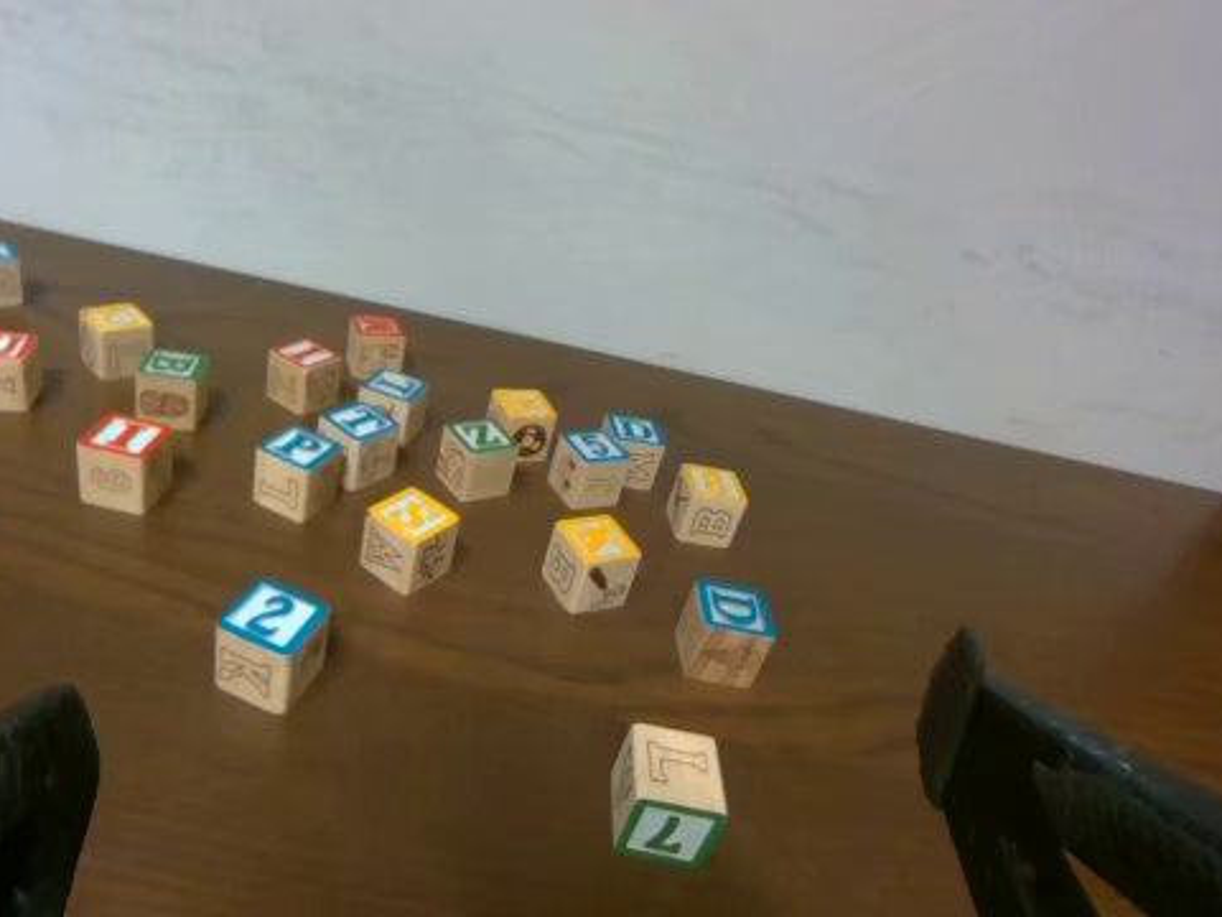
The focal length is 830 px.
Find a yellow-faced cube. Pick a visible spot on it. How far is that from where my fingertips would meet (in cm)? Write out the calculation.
Where the fingertips would meet: pixel (497, 758), depth ≈ 9.5 cm
Yellow-faced cube: pixel (413, 526), depth ≈ 34.9 cm
Forward = object depth − fingertip depth = 34.9 − 9.5 = 25.4 cm
Right of the fingertips ≈ -3.6 cm
Down from the fingertips ≈ -0.5 cm
Distance = √(forward² + right² + down²) = √(25.4² + (-3.6)² + (-0.5)²) = 25.7 cm
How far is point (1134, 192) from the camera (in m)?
0.54
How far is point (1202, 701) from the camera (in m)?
0.41
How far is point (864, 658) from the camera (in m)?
0.39
